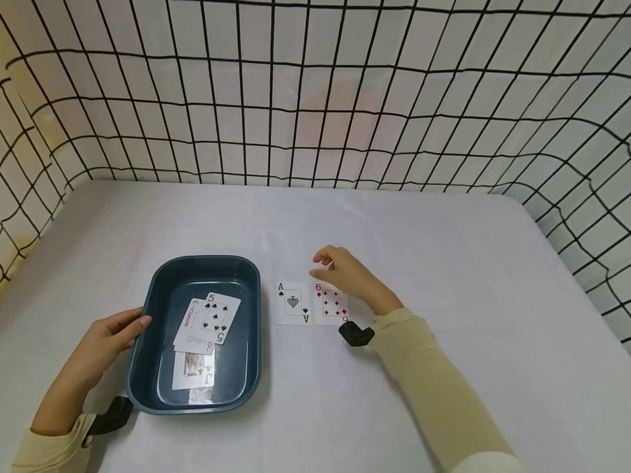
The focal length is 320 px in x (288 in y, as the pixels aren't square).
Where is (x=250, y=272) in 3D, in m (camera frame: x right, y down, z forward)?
(-0.102, 0.062, 0.485)

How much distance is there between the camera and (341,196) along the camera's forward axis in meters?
0.73

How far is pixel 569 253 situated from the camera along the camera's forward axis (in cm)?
68.5

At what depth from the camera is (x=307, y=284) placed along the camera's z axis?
0.56 m

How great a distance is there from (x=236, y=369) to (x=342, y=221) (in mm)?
379

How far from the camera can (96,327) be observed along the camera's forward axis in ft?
1.21

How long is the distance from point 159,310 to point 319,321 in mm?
254

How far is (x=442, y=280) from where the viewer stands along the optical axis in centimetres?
60.6

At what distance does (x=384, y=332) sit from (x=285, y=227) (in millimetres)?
315

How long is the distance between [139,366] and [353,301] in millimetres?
343

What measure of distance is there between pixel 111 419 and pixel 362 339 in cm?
32.2

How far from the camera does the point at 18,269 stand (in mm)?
484

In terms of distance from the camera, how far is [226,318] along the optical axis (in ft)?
1.60

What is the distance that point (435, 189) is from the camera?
30.69 inches

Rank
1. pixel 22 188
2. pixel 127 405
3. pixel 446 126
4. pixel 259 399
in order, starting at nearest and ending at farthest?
pixel 127 405
pixel 259 399
pixel 22 188
pixel 446 126

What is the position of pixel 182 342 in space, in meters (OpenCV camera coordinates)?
(-0.197, 0.176, 0.448)

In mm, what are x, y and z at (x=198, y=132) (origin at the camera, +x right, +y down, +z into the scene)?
(-232, -230, 609)

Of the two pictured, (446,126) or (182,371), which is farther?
(446,126)

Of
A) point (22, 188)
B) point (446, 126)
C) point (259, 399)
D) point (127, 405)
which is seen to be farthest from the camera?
point (446, 126)

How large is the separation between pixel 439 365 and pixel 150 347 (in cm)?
38.0

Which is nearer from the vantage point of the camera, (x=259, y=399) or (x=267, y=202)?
(x=259, y=399)

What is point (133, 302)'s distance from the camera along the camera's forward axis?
48.5 cm

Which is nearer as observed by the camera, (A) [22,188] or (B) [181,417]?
(B) [181,417]
